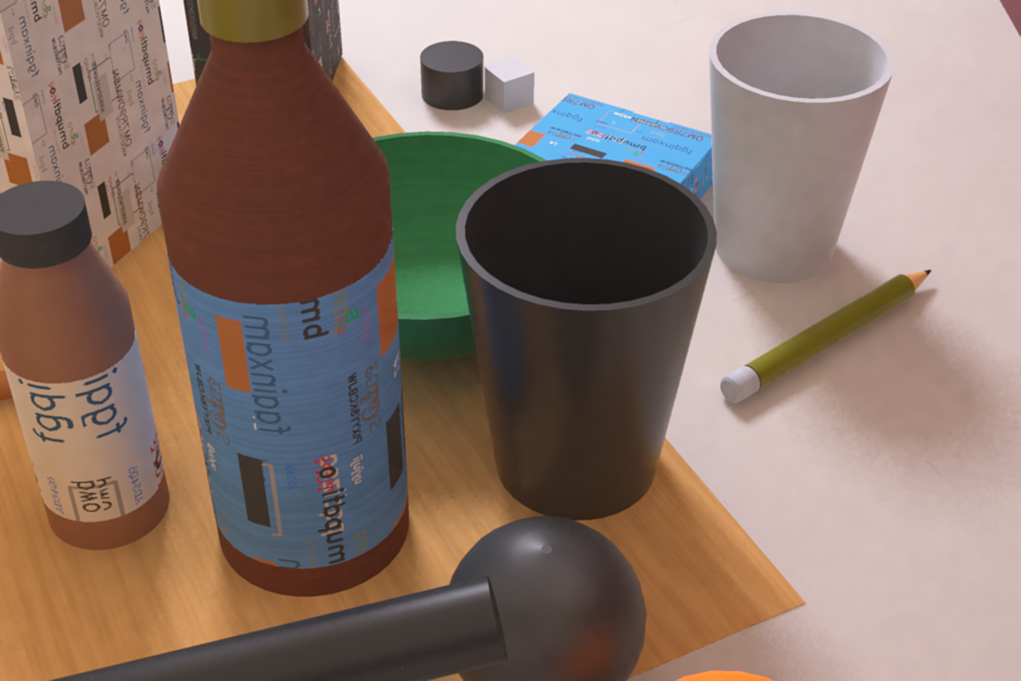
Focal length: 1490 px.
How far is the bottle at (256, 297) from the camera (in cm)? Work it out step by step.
True size ≈ 6.7 cm
Edges: (176, 303), (395, 289)
Size in the image = √((395 - 176)² + (303 - 289)²) = 219 px
Distance = focal length · true size / size in the image = 1490 · 6.7 / 219 = 45.6 cm
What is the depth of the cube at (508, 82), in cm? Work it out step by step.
True size ≈ 2.7 cm
Edges: (508, 59), (510, 111)
Size in the image = √((510 - 508)² + (111 - 59)²) = 52 px
Distance = focal length · true size / size in the image = 1490 · 2.7 / 52 = 77.4 cm
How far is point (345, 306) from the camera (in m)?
0.45
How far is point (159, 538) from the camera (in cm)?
54.3
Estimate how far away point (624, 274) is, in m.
0.56
